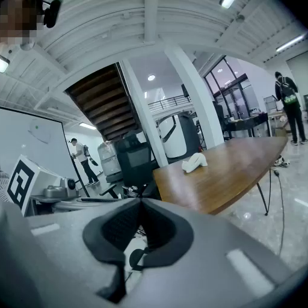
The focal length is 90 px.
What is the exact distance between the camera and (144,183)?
3.541ft

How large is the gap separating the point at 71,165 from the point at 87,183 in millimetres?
2195

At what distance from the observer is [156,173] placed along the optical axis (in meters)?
0.706

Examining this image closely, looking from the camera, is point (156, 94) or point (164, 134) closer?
point (164, 134)

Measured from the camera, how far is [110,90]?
5.884 ft

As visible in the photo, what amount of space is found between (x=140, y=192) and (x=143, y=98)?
53.84 inches

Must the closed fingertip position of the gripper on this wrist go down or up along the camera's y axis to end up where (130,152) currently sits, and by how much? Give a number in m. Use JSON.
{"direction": "up", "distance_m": 0.070}

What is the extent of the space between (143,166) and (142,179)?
17.0 centimetres

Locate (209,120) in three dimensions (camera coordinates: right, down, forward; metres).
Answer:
(0.836, -0.502, 1.240)

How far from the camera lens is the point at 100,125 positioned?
2.440 m

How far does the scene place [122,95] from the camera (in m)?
1.988

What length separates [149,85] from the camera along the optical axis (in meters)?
5.098

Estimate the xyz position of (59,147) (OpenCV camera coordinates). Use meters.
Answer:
(-1.175, -0.086, 0.788)

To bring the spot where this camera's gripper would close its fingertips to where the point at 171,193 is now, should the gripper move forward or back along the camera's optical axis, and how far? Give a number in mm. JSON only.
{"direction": "forward", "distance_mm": 287}

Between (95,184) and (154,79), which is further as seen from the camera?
(154,79)

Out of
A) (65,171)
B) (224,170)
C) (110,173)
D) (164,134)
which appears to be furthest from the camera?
(110,173)

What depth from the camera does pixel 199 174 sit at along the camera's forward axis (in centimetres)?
46.7

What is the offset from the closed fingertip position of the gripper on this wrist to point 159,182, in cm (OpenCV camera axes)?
(5.8, 12.0, 44.3)

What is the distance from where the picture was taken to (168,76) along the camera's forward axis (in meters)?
5.120

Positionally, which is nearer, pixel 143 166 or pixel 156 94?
pixel 143 166

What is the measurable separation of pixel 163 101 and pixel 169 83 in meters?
1.339

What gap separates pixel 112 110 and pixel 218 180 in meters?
2.738

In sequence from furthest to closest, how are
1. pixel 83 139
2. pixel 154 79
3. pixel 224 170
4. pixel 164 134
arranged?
pixel 154 79
pixel 83 139
pixel 164 134
pixel 224 170

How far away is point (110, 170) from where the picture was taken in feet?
6.830

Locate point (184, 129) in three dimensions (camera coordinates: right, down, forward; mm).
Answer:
(575, -453, 1659)

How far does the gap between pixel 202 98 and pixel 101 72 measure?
2.046 metres

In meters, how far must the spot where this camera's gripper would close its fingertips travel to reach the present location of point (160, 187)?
0.398
